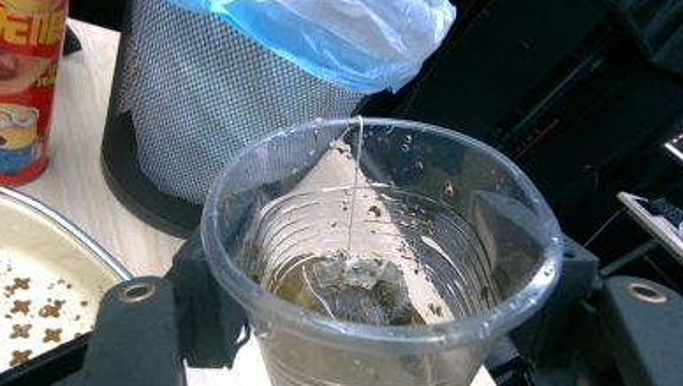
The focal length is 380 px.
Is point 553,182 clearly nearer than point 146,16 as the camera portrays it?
No

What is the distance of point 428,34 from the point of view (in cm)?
24.0

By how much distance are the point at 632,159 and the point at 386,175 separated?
6.491ft

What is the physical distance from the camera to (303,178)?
4.99 inches

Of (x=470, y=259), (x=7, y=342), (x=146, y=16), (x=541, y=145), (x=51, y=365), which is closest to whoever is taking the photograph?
(x=51, y=365)

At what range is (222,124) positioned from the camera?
283mm

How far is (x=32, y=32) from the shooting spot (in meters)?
0.224

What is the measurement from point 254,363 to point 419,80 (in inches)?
62.88

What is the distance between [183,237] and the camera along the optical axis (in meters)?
0.350

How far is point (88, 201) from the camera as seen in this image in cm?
32.4

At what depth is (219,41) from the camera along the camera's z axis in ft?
0.776

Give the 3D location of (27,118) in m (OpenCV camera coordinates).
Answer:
(-0.223, -0.052, 0.264)

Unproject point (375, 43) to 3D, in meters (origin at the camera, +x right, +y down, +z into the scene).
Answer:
(0.019, -0.085, 0.217)

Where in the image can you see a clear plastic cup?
(382, 272)

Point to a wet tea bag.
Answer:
(352, 286)

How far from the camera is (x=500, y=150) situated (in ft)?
7.065

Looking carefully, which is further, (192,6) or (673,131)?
(673,131)

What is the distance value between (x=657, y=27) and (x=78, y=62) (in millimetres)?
2049

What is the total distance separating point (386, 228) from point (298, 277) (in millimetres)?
39
